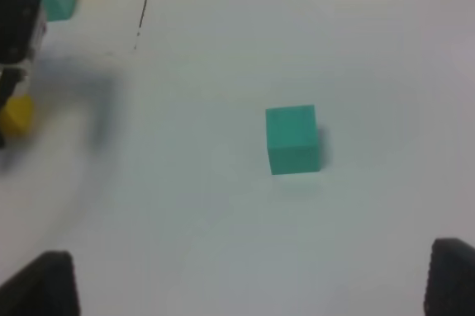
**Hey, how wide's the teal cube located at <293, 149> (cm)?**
approximately 4.0 cm

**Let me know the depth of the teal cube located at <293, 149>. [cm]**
approximately 39.1 cm

